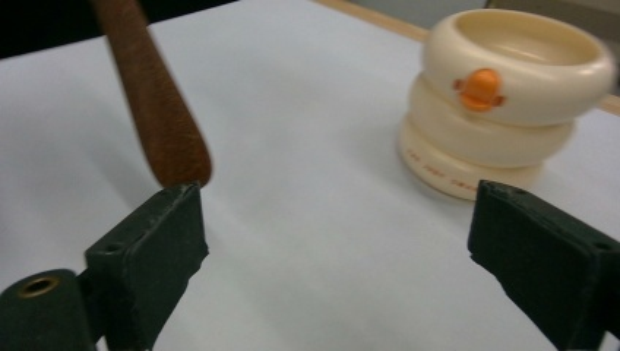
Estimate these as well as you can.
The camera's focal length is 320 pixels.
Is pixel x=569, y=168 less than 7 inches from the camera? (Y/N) N
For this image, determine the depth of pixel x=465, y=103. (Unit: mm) 172
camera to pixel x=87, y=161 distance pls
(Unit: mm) 237
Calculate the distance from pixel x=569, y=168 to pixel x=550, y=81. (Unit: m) 0.138
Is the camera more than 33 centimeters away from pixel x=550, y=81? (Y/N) N
